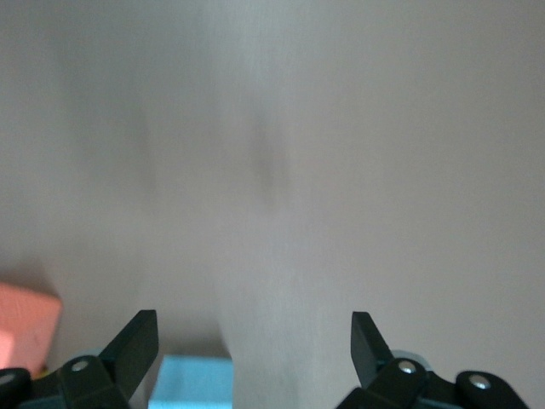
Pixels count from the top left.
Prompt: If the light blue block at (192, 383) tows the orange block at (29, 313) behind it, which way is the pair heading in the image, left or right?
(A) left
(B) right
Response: B

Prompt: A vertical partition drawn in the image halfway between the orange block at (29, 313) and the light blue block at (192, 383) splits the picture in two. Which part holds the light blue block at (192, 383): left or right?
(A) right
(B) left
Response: A

